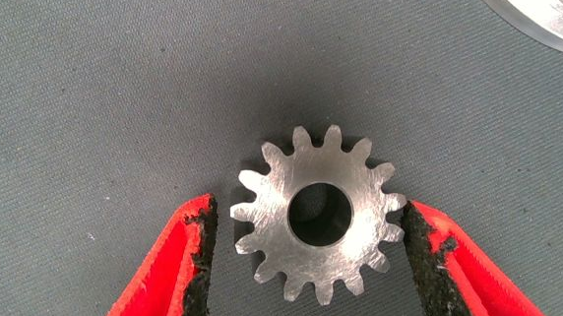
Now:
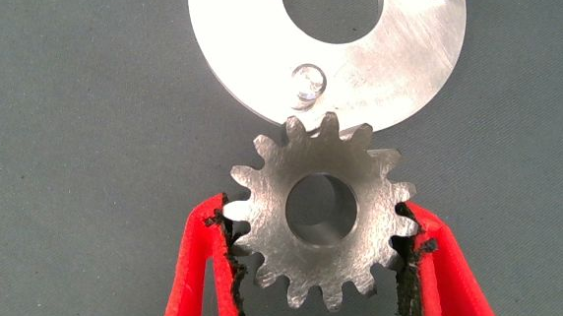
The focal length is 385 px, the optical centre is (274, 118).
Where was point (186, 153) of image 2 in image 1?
[394, 52]
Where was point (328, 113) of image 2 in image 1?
moved
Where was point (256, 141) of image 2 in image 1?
moved
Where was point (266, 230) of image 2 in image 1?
moved
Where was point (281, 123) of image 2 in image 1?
[535, 29]
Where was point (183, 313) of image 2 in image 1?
on the gripper
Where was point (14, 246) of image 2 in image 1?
[152, 148]
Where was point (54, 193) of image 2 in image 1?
[210, 82]
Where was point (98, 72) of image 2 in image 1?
out of view
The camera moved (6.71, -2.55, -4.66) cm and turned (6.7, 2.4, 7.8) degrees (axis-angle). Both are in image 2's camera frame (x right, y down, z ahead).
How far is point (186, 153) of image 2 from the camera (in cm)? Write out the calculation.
Match in image 1: (394, 52)
Lens distortion: small
Without the rotation = (394, 52) rotated by (-6.7, -2.4, -7.8) degrees = (368, 84)
Shift in x = 368 - 186 = 182 px
Pixels from centre = 368 - 274 = 94 px
Depth = (focal length × move right - pixels from centre × move ahead) / shift = (385 × 6.71 - 94 × (-4.66)) / 182 = (2583.35 - (-438.04)) / 182 = 3021.39 / 182 = 16.6 cm
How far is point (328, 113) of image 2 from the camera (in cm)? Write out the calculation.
Match in image 1: it moved, so can't triangulate
Estimated depth ≈ 8.4 cm
